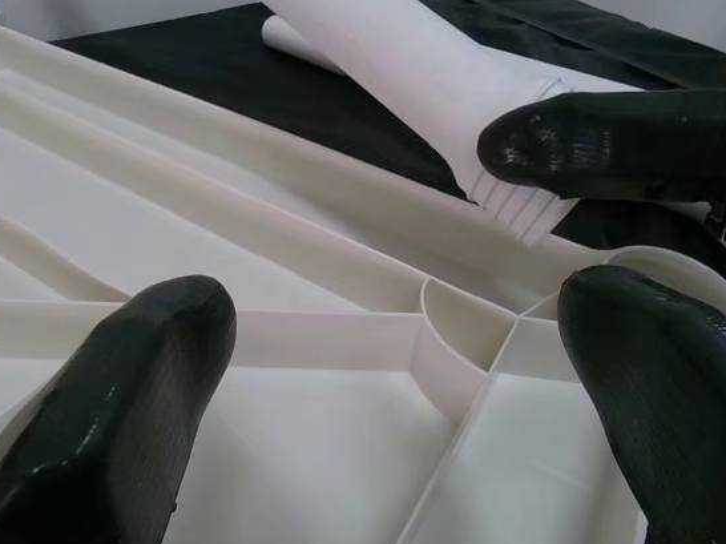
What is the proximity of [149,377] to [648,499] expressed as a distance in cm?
6.8

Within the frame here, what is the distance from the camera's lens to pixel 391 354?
177 mm

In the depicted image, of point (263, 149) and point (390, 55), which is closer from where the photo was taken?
point (390, 55)

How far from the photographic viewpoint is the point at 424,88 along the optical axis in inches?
7.28

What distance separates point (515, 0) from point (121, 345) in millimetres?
581

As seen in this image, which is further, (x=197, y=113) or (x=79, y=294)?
(x=197, y=113)

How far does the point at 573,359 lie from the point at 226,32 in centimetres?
40.5

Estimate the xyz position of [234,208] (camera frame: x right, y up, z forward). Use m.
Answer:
(-0.051, 0.025, 0.214)

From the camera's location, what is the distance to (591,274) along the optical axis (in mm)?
94

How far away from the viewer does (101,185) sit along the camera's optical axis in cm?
23.6

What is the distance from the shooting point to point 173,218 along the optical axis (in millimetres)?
225

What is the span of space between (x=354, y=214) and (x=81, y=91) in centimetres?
18.3

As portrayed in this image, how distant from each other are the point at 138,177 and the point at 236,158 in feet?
0.17

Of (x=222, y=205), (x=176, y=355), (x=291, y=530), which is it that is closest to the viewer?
(x=176, y=355)

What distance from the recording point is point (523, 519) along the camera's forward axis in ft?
0.50

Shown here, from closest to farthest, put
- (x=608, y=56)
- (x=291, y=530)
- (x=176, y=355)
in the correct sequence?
(x=176, y=355)
(x=291, y=530)
(x=608, y=56)

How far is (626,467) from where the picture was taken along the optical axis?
80 millimetres

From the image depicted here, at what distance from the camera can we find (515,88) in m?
0.17

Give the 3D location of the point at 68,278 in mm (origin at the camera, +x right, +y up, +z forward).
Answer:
(-108, -3, 195)

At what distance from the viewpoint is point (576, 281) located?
0.10 m

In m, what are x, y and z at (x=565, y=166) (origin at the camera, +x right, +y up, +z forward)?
(0.056, 0.029, 0.149)

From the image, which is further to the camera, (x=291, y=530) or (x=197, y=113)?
(x=197, y=113)

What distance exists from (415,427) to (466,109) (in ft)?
0.34
